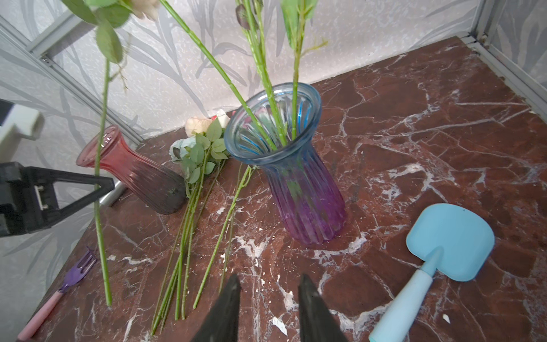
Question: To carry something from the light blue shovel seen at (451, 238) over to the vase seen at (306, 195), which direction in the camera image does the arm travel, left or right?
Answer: Left

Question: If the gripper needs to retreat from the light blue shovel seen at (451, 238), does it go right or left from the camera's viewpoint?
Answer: Left

